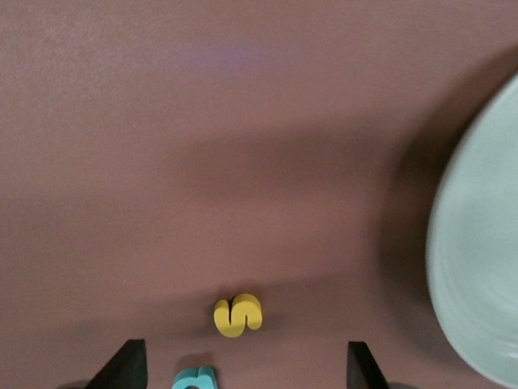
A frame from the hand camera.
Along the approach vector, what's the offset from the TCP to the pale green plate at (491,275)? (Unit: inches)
1.3
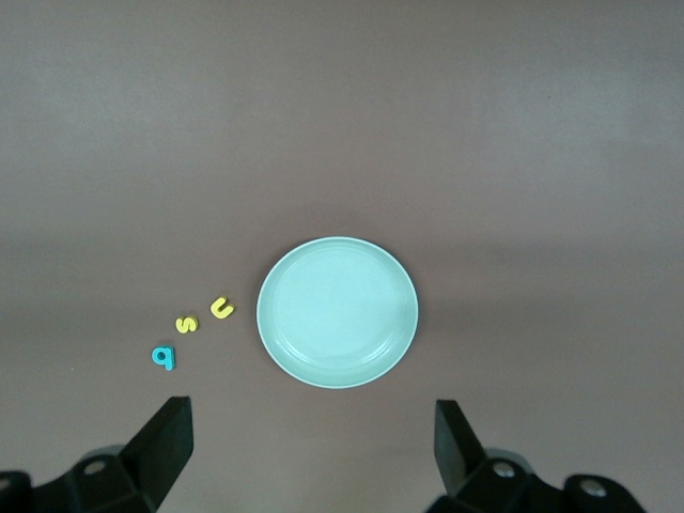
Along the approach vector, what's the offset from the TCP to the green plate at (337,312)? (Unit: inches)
14.3
